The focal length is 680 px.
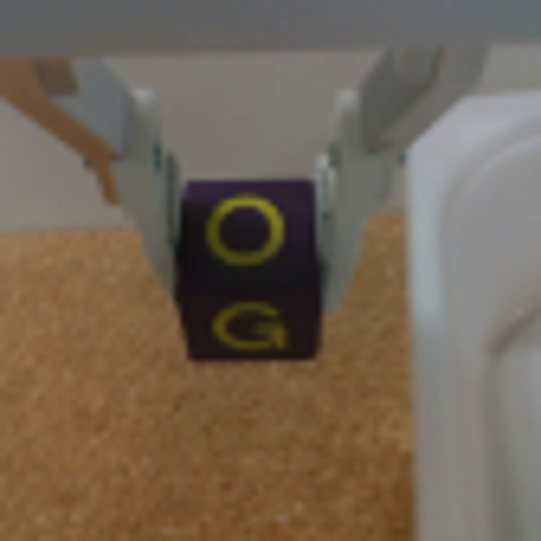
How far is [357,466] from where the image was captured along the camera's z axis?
29.3 centimetres

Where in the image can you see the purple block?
(254, 280)

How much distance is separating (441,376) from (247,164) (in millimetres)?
280

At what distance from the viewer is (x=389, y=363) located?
0.334m

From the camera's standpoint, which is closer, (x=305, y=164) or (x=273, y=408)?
(x=273, y=408)

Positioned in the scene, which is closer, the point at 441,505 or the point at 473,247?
the point at 441,505

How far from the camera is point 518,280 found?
11.43 inches

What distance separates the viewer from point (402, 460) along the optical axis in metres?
0.293

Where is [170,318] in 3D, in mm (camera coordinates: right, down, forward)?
(-58, 26, 371)

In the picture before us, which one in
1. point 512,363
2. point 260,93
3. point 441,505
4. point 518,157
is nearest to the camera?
point 441,505

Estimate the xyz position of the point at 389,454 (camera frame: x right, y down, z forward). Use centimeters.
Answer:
(4.9, 8.0, 29.6)

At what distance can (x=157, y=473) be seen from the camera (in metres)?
0.301

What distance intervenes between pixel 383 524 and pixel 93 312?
19.8 centimetres

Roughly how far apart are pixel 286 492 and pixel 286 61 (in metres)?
0.240

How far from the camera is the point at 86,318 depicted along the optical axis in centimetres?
37.9

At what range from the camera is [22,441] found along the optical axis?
1.059 feet

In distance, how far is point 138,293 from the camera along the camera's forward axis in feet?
1.276
